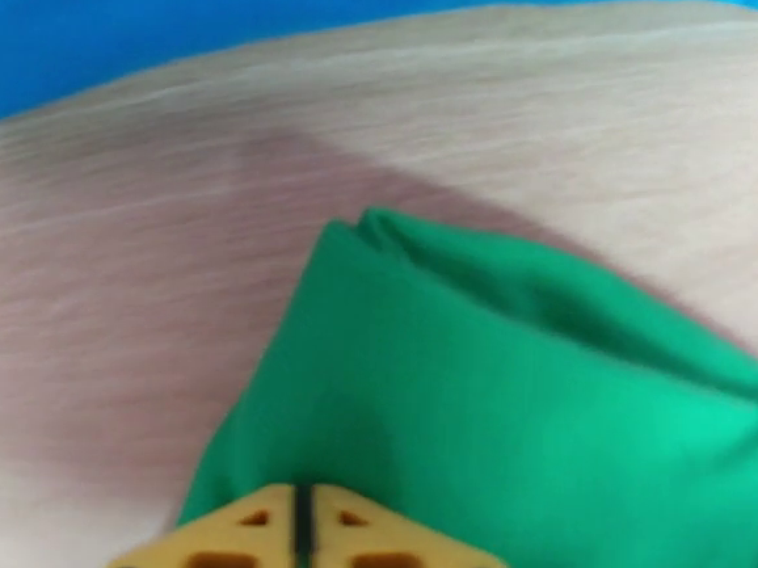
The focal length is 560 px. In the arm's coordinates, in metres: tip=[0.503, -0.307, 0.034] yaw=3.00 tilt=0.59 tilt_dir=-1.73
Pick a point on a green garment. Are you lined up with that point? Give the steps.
Green garment: pixel (481, 383)
Where the gripper would land: (308, 485)
Gap right in the picture: about 0.035 m
Gap up in the picture: about 0.019 m
Picture right, in the arm's axes = (cos(yaw), sin(yaw)) = (cos(3.00), sin(3.00)) = (-0.990, 0.141)
Picture up, in the arm's axes = (-sin(yaw), cos(yaw)) = (-0.141, -0.990)
Move = gap right * picture right + gap up * picture up = 0.035 * (-0.990, 0.141) + 0.019 * (-0.141, -0.990) = (-0.037, -0.014) m
Target = tip + move = (0.503, -0.307) + (-0.037, -0.014) = (0.466, -0.321) m
Distance to move = sqrt((-0.037)^2 + (-0.014)^2) = 0.040 m
Lined up (within 0.02 m)? 0.040 >= 0.02, so no
